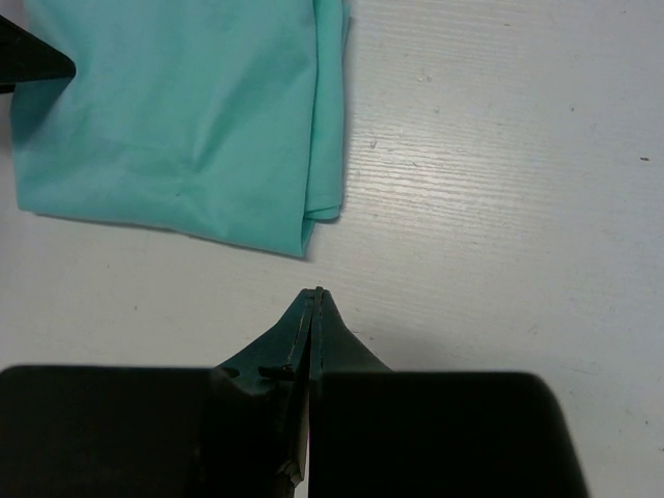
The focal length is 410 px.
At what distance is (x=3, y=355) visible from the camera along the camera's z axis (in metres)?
0.343

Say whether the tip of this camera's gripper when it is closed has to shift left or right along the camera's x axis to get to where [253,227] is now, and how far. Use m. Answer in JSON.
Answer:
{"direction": "left", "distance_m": 0.045}

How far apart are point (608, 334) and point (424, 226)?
0.129 m

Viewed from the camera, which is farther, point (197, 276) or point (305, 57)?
point (197, 276)

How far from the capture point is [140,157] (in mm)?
276

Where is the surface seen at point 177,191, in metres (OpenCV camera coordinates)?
(-0.104, -0.043, 0.274)

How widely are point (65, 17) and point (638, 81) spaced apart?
387mm

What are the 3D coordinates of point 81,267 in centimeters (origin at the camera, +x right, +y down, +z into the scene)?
(-20.3, 1.0, 32.6)

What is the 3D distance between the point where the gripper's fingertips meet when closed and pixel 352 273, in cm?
13.1

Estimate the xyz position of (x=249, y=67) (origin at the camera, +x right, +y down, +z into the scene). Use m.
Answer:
(-0.054, -0.122, 0.263)

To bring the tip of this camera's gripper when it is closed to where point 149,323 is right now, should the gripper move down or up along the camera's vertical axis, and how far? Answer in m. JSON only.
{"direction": "down", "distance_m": 0.036}

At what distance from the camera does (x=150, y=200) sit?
27.6cm

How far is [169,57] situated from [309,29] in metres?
0.100

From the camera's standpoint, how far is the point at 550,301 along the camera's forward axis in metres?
0.252

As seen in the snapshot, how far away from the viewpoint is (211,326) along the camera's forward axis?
0.301m

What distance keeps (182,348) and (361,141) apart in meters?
0.202

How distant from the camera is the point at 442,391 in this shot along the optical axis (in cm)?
3.3

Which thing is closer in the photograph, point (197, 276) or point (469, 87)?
point (469, 87)

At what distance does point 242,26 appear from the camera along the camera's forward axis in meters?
0.267

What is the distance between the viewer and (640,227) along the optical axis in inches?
9.51

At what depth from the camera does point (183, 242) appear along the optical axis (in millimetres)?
307

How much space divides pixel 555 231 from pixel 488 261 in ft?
0.146

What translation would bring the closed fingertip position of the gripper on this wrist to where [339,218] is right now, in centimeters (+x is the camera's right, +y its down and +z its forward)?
(1.1, -4.2, 13.2)

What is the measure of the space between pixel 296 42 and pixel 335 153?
0.244ft
